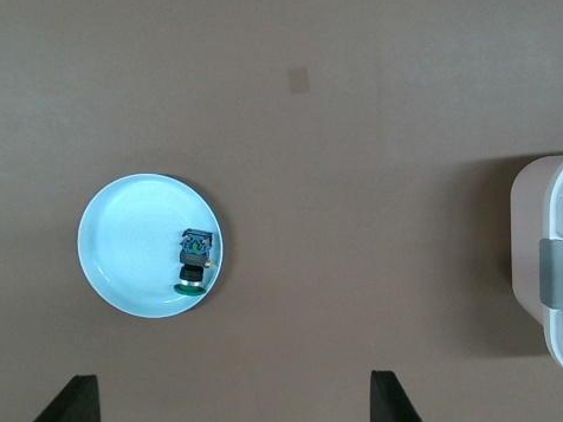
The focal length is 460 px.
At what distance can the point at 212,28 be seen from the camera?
1.786 feet

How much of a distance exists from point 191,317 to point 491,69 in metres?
0.483

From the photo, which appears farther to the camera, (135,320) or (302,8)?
(135,320)

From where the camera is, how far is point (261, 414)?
62.1cm

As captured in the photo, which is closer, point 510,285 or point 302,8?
point 302,8

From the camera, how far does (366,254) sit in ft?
1.914

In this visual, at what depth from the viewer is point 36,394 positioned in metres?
0.625

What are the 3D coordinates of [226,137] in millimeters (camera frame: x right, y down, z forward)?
(-68, -91, 564)

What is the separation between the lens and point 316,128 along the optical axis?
560mm

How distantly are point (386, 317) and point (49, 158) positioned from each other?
0.478 meters

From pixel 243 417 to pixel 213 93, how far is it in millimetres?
431

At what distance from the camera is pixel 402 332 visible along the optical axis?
599 mm

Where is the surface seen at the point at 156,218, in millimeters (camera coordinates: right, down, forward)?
(-159, 9, 580)

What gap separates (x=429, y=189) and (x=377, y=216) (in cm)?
7.1

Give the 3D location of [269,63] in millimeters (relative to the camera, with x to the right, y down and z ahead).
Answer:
(-15, -178, 549)

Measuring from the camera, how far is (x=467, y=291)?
58.8cm

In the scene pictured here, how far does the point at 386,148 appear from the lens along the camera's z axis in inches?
22.13

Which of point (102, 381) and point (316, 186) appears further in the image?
point (102, 381)

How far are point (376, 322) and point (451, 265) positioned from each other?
0.119 metres

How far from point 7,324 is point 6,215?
15.1 cm

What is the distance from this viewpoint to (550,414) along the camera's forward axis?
611mm
